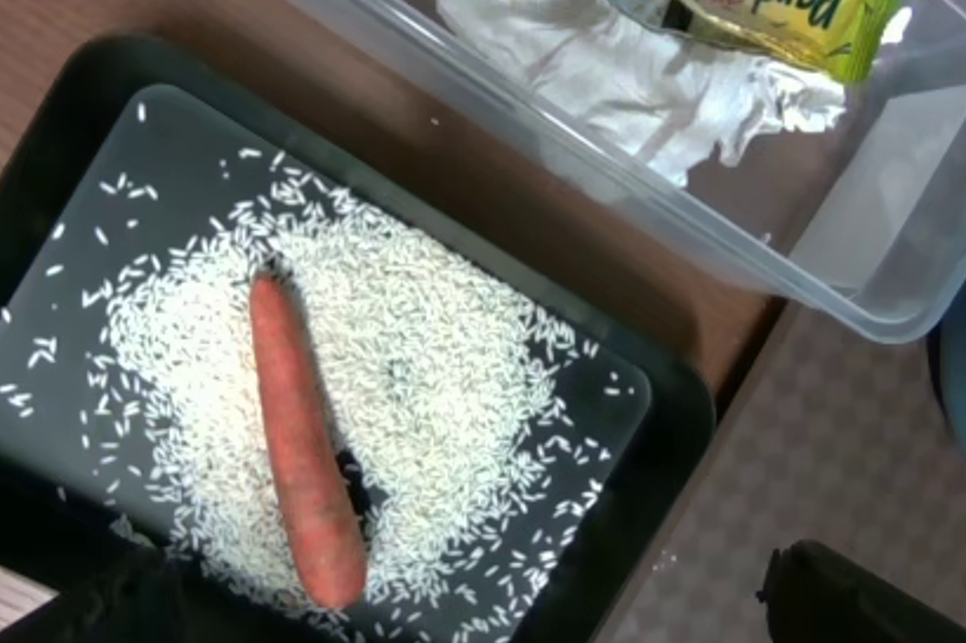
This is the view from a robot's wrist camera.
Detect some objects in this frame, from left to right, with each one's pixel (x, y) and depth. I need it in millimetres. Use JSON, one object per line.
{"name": "orange carrot", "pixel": [323, 531], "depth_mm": 292}
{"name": "white rice", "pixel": [432, 382], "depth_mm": 319}

